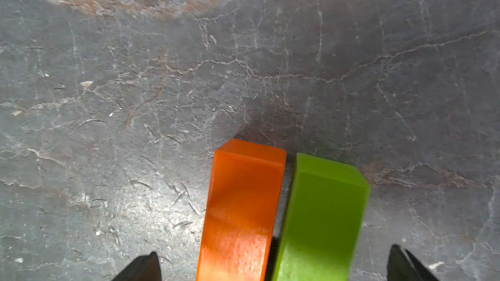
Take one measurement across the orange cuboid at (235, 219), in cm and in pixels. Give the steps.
Real size: about 2.7 cm
Opposite edges: (206, 214), (273, 227)
Size in the image = sqrt((273 - 206)^2 + (227 - 214)^2) = 68 px
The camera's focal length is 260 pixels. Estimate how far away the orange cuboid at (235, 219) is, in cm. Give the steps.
Depth = focal length * real size / size in the image = 260 * 2.7 / 68 = 10.3 cm
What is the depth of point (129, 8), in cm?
13.8
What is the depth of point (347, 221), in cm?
9.5
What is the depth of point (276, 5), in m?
0.131
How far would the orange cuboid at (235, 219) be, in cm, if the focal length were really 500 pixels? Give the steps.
Depth = focal length * real size / size in the image = 500 * 2.7 / 68 = 19.9 cm
